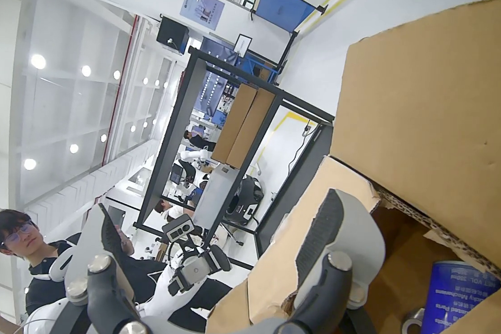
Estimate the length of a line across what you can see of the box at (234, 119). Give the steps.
Actual size: about 30.0 cm
Edges: (216, 160), (249, 86)
Size in the image = sqrt((249 - 216)^2 + (160 - 86)^2) = 81 px
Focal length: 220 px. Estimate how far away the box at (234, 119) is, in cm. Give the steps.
Distance from the camera = focal length * actual size / size in the image = 220 * 30.0 / 81 = 81.5 cm
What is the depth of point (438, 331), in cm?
17.3
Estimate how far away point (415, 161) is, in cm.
14.0
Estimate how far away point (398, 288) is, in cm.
27.1
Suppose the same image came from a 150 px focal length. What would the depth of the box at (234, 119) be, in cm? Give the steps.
Distance from the camera = focal length * actual size / size in the image = 150 * 30.0 / 81 = 55.6 cm
